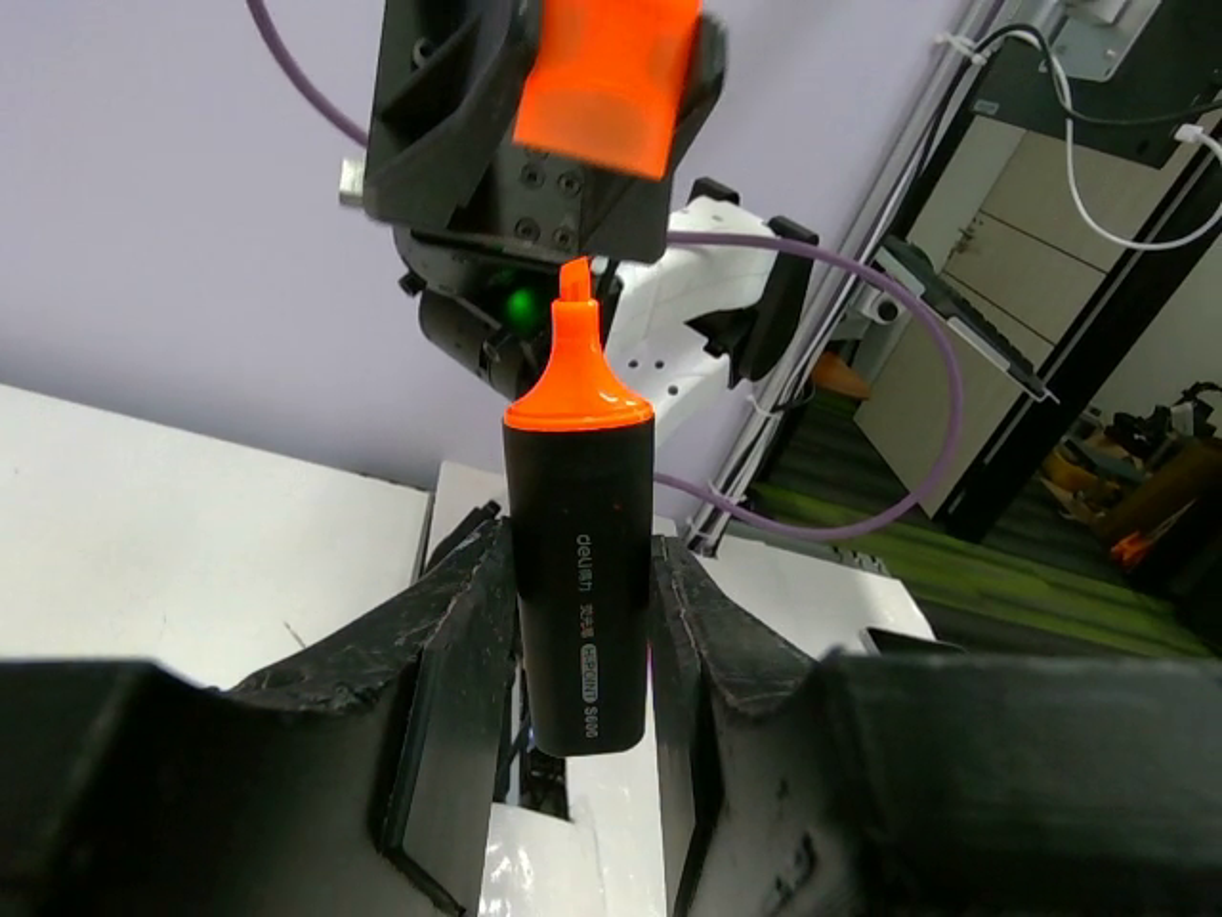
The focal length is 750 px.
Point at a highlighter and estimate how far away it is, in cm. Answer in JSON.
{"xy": [579, 430], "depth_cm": 12.9}
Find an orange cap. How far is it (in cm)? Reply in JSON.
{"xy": [604, 85], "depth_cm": 11.7}
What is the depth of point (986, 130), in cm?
325.0
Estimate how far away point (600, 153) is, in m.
0.123
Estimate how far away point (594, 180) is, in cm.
17.0
